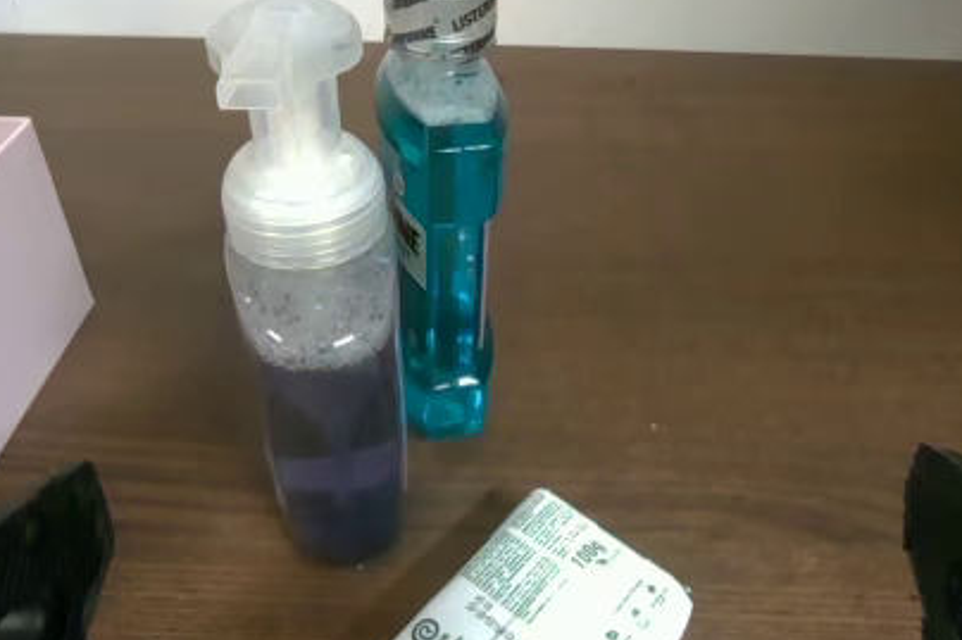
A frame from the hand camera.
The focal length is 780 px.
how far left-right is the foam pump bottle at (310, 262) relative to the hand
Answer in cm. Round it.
4 cm left
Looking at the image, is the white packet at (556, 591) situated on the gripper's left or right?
right
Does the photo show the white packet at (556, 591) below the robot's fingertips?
yes
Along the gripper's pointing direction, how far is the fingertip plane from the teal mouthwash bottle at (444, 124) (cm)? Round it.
13 cm
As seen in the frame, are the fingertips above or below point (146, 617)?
above
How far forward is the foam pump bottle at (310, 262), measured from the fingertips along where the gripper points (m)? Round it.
0.09 m
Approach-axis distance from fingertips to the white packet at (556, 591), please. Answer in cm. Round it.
8 cm
